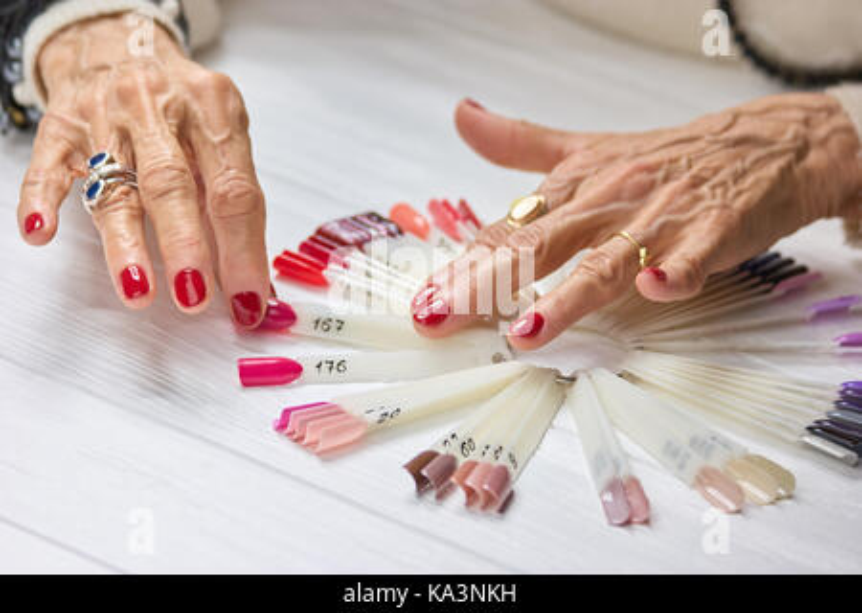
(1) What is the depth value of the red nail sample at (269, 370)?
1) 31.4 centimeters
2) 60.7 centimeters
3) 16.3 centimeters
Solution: 2
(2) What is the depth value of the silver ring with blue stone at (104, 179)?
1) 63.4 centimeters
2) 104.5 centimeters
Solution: 1
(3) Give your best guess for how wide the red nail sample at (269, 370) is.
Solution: 1.0 centimeters
